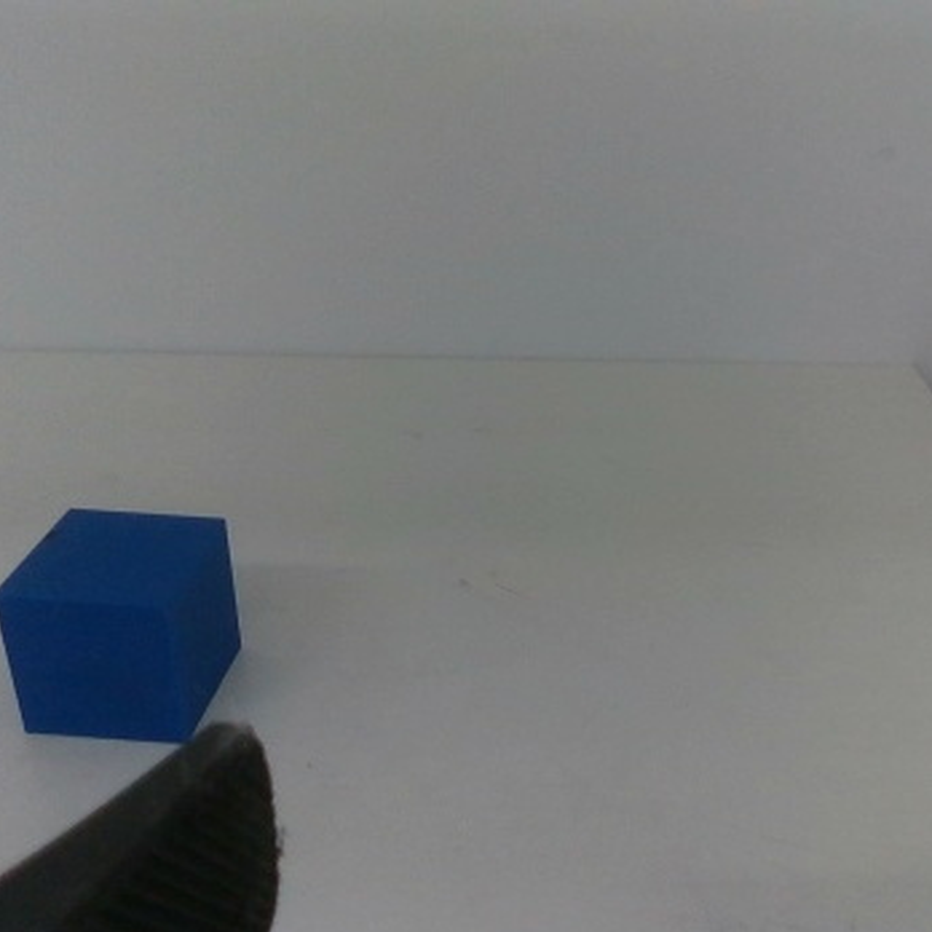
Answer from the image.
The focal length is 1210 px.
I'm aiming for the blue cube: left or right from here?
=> Aligning the TCP with the blue cube requires a shift to the left.
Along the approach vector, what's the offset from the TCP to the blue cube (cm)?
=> Depth-wise, along the approach, the blue cube lies in front of the fingers by 21 centimetres.
